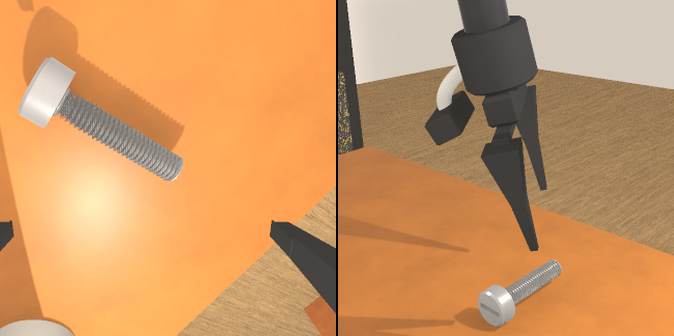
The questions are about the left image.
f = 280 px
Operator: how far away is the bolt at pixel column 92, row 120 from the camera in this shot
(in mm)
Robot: About 165 mm.
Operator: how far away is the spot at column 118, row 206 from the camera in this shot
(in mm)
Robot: About 229 mm.
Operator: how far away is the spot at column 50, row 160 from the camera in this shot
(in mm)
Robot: About 199 mm.
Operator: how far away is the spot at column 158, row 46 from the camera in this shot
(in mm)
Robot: About 179 mm.
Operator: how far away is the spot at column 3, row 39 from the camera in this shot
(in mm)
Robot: About 159 mm.
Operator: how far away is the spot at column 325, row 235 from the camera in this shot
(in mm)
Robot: About 1556 mm.
